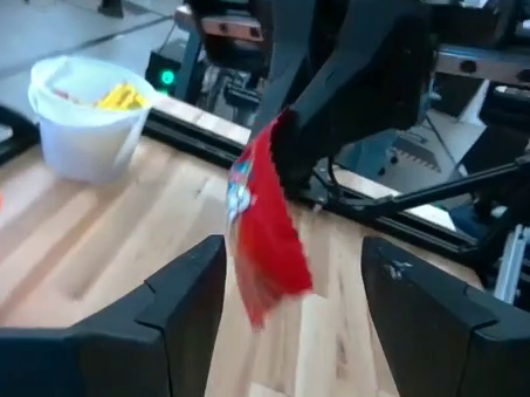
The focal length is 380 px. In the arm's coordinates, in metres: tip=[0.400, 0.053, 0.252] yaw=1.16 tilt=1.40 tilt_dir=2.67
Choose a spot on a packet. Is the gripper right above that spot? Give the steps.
Packet: pixel (265, 227)
Spot straight below the gripper: (298, 255)
Gap right in the image ≈ -0.012 m
Gap up in the image ≈ 0.002 m
Image right, in the arm's axes = (cos(yaw), sin(yaw)) = (cos(1.16), sin(1.16)) = (0.399, 0.917)
Image up, in the arm's axes = (-sin(yaw), cos(yaw)) = (-0.917, 0.399)
Move = gap right × image right + gap up × image up = -0.012 × (0.399, 0.917) + 0.002 × (-0.917, 0.399) = (-0.007, -0.010) m
Goal = tip + move = (0.400, 0.053) + (-0.007, -0.010) = (0.393, 0.043) m
Distance to move = √((-0.007)² + (-0.010)²) = 0.012 m
Lined up (within 0.02 m)? 0.012 < 0.02, so yes
